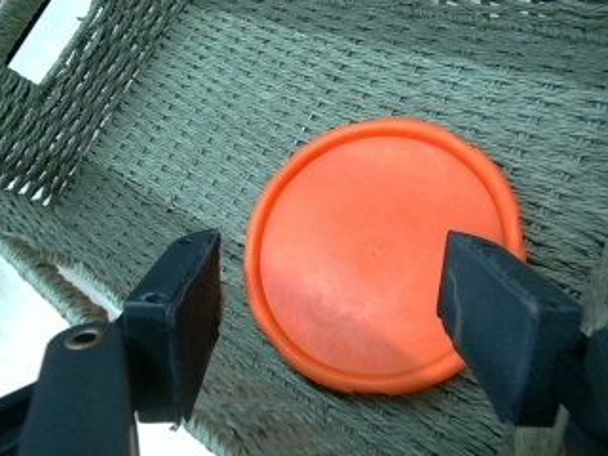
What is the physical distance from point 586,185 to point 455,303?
0.166m

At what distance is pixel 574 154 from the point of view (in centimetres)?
21.9

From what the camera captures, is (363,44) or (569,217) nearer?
(569,217)

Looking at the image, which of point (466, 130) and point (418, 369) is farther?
point (466, 130)

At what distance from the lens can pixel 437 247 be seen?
0.698ft

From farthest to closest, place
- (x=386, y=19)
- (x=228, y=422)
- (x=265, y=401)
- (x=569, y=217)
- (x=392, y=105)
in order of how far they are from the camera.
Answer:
1. (x=386, y=19)
2. (x=392, y=105)
3. (x=569, y=217)
4. (x=265, y=401)
5. (x=228, y=422)

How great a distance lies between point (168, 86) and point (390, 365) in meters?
0.289

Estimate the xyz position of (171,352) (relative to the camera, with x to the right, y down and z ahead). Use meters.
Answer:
(-0.023, 0.022, 0.071)

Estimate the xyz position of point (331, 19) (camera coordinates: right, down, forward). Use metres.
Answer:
(0.020, -0.155, 0.307)

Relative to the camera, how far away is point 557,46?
0.783ft

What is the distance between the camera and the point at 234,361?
234 millimetres

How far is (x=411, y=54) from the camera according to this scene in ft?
0.895

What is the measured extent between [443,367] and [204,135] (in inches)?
9.28

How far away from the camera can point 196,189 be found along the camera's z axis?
12.04 inches

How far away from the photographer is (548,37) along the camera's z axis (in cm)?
24.3

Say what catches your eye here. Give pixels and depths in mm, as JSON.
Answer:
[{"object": "olive woven basket", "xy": [31, 143], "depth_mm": 317}, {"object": "round orange plate", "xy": [377, 247], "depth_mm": 223}]

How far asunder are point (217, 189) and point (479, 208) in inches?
6.94

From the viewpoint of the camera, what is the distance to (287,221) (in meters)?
0.245
